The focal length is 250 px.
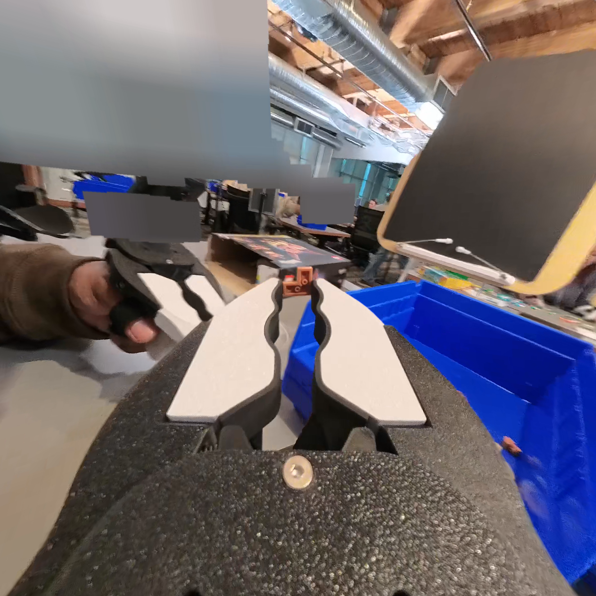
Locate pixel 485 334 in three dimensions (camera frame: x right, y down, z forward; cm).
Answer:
(27.2, 5.3, 36.3)

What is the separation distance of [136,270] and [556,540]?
0.319m

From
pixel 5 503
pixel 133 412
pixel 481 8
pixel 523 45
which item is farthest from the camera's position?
pixel 523 45

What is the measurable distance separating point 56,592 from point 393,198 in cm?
65.8

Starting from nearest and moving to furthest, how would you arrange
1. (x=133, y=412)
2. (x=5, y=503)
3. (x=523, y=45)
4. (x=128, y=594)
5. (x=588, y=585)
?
(x=128, y=594) < (x=133, y=412) < (x=5, y=503) < (x=588, y=585) < (x=523, y=45)

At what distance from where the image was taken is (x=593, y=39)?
9.062ft

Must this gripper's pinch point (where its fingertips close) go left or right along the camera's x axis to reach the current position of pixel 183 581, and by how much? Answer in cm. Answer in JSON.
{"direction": "left", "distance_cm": 1.7}

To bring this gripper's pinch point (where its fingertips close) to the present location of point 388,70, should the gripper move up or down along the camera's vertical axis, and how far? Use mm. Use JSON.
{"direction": "up", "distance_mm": 2765}

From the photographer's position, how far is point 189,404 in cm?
6.6

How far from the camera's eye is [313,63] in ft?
14.750

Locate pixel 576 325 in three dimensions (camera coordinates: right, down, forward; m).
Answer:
(1.545, 0.151, 1.387)

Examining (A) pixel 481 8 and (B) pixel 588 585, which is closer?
(B) pixel 588 585

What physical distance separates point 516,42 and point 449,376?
516.6 cm

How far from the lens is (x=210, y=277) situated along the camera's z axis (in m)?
0.264

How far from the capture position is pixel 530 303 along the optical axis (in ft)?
5.361

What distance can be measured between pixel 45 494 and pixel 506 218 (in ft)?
2.180

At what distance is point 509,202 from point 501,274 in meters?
0.132

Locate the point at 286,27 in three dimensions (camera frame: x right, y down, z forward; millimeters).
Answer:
(-172, -3908, 3608)

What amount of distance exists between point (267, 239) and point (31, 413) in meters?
0.575

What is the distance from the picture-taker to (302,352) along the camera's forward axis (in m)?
0.244

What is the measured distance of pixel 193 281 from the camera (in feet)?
0.787

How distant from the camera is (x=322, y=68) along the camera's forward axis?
470.7 cm

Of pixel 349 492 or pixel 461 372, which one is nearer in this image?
pixel 349 492

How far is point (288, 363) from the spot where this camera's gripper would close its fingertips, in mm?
128

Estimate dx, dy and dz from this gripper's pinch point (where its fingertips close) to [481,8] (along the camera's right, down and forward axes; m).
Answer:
(1.870, -2.930, 2.397)

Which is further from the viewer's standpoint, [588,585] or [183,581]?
[588,585]

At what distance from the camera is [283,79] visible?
4495 mm
